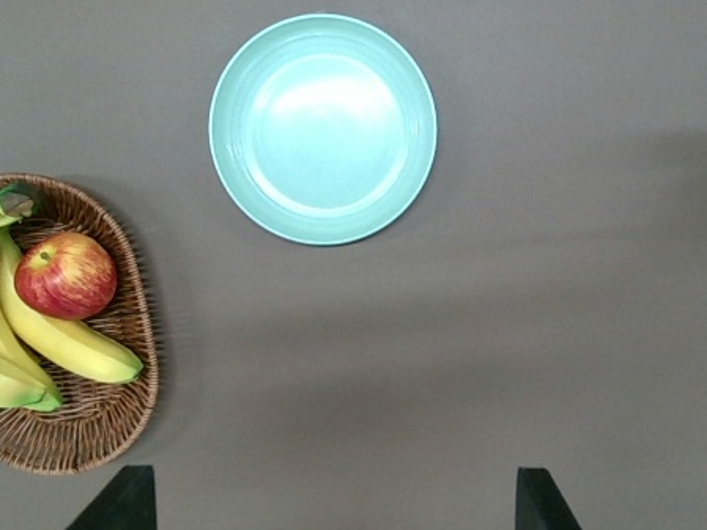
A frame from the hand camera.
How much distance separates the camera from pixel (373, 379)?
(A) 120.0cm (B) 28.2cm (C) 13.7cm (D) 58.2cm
(D)
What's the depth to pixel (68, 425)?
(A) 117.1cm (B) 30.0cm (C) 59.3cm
(C)
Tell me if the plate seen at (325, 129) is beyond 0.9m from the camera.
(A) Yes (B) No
(B)
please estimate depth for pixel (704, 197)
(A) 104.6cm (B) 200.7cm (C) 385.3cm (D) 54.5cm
(D)
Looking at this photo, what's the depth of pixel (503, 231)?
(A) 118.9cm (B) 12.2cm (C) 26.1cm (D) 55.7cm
(D)
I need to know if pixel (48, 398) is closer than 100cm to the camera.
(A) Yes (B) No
(A)
